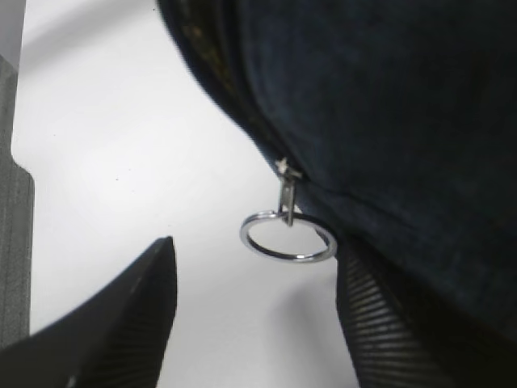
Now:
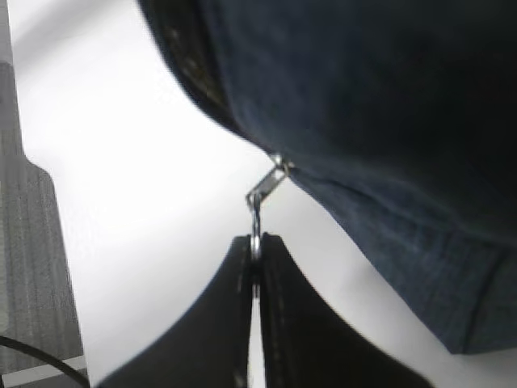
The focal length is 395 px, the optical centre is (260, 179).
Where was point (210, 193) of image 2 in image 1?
[202, 212]
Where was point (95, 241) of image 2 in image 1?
[68, 253]
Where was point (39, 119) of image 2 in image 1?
[34, 121]
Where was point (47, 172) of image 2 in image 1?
[31, 175]
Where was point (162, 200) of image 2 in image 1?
[149, 216]
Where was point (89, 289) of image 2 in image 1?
[51, 307]
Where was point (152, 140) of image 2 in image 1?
[148, 151]
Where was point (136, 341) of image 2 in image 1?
hidden
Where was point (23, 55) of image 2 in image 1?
[30, 58]
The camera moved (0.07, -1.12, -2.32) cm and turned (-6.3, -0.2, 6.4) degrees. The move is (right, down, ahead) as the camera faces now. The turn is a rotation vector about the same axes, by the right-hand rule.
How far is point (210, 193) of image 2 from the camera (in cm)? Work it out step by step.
In image 1: (202, 212)
Lens distortion: small
Corrected for the turn = (202, 212) rotated by (6.3, 0.2, -6.4) degrees = (205, 175)
Shift in y = 175 − 193 = -18 px
Pixels from centre = 175 − 179 = -4 px
Depth = (focal length × move down − pixels from centre × move ahead) ÷ shift = (395 × (-1.12) − (-4) × (-2.32)) ÷ (-18) = (-442.4 − 9.28) ÷ (-18) = -451.68 ÷ (-18) = 25.1 cm
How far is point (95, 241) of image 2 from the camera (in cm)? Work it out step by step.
In image 1: (68, 253)
Lens distortion: small
Corrected for the turn = (68, 253) rotated by (6.3, 0.2, -6.4) degrees = (80, 229)
Shift in x = 80 − 95 = -15 px
Pixels from centre = 80 − 260 = -180 px
Depth = (focal length × move right − pixels from centre × move ahead) ÷ shift = (395 × 0.07 − (-180) × (-2.32)) ÷ (-15) = (27.65 − 417.6) ÷ (-15) = -389.95 ÷ (-15) = 26.0 cm
